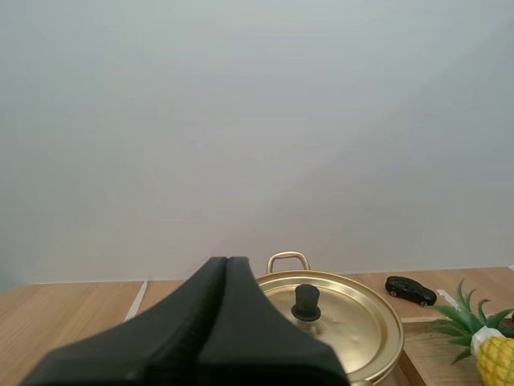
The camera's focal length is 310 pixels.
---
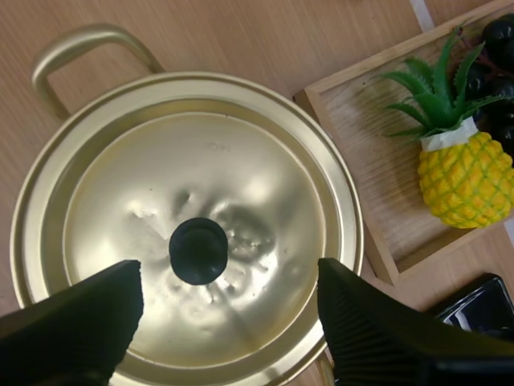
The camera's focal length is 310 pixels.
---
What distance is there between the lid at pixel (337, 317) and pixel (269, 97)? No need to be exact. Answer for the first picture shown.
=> Approximately 0.30 m.
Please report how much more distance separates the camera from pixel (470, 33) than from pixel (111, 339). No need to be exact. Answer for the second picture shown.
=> Approximately 0.15 m.
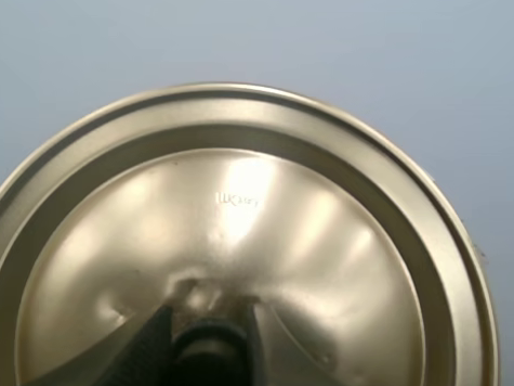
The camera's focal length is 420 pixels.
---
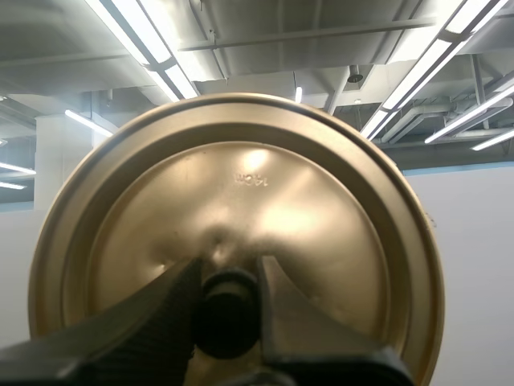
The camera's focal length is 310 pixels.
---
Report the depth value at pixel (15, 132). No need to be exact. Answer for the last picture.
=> Approximately 3.72 m.
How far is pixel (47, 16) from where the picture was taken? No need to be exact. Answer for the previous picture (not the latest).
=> Approximately 0.40 m.
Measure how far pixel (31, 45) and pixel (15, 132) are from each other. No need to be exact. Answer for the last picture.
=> Approximately 2.04 m.
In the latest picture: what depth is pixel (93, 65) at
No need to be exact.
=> Approximately 2.44 m.
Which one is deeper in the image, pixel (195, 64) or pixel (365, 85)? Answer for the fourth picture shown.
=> Pixel (365, 85).
